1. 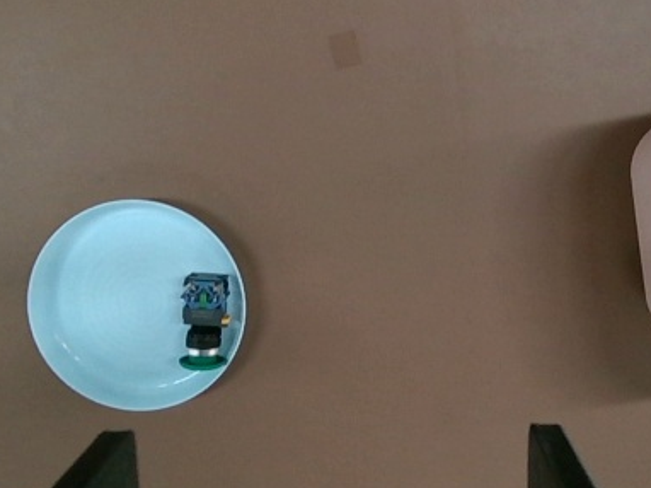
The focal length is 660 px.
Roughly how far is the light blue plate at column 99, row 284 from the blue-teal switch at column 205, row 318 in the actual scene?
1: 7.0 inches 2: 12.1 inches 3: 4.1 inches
3: 4.1 inches
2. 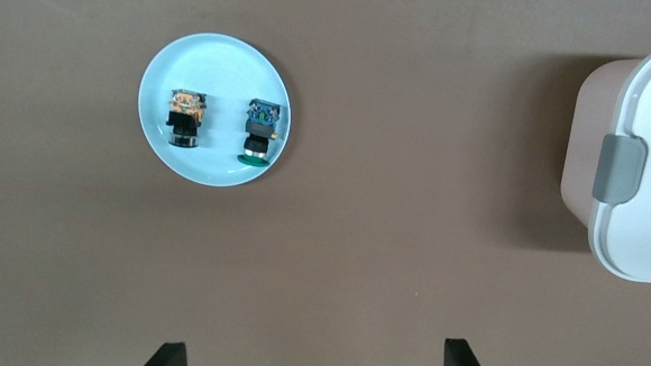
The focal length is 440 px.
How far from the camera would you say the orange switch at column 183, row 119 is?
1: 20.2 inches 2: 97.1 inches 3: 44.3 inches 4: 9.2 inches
1: 20.2 inches
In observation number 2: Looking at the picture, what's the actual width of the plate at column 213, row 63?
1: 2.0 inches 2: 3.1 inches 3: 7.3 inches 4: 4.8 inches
3: 7.3 inches
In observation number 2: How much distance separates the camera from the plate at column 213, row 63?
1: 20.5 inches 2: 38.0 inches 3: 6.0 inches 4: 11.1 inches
1: 20.5 inches
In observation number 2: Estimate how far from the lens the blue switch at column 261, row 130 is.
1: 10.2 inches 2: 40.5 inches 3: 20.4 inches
3: 20.4 inches
